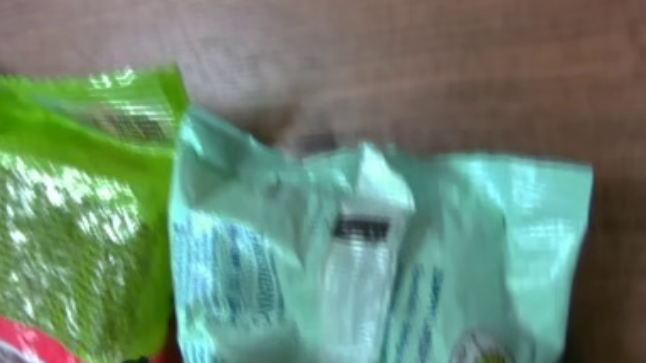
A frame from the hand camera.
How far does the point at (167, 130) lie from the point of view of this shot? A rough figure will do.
The depth of the point at (167, 130) is 13 cm.

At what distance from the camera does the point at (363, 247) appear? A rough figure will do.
The estimated depth of the point at (363, 247) from the camera is 10 cm.

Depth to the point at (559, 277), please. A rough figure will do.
The point at (559, 277) appears at a camera distance of 9 cm.

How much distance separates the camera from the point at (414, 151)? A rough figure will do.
The z-distance from the camera to the point at (414, 151) is 12 cm.

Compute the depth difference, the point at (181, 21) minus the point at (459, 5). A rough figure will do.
Seen from the camera, the point at (181, 21) lies further off than the point at (459, 5) by about 4 cm.

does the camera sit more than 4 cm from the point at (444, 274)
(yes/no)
Yes.

